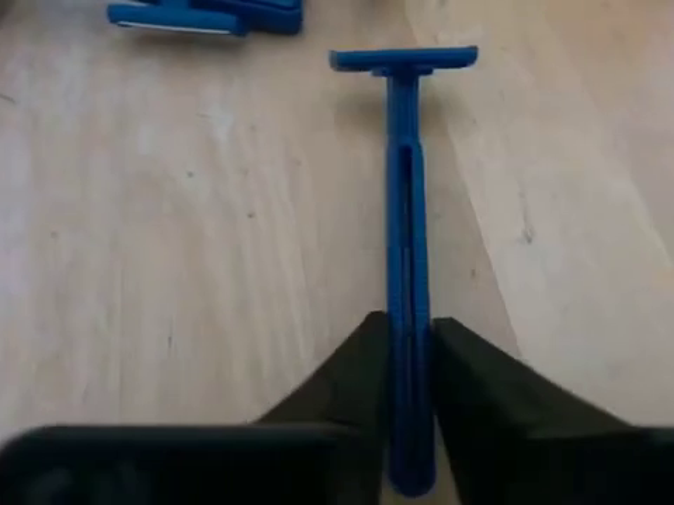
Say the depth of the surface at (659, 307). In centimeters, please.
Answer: around 10.0 centimeters
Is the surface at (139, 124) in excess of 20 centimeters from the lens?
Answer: no
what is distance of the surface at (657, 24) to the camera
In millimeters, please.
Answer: around 126 millimeters
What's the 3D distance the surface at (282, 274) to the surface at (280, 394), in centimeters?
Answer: around 2.6 centimeters
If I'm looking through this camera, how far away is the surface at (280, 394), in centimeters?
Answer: around 9.5 centimeters
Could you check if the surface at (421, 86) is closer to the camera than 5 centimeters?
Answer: no
